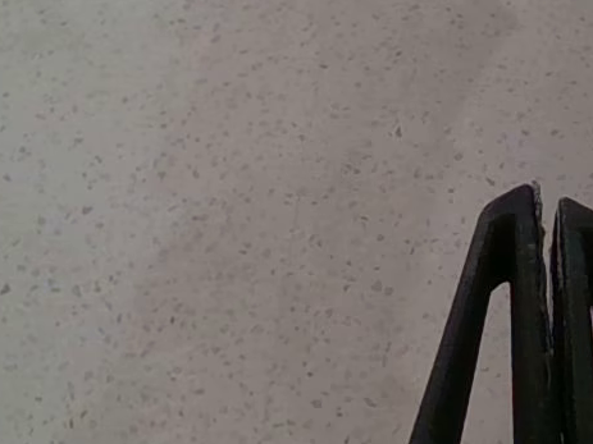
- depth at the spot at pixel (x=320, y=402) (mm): 315
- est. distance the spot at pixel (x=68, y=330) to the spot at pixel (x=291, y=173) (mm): 113
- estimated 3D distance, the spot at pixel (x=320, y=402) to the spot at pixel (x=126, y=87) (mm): 196
